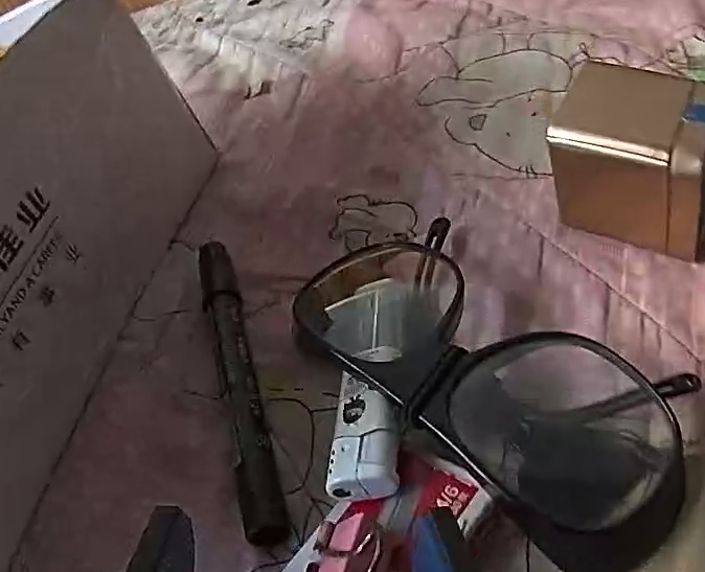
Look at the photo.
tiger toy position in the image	not in this picture
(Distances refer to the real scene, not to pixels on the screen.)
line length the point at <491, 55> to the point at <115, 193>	195 millimeters
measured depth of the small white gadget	166 millimeters
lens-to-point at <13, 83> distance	208 millimeters
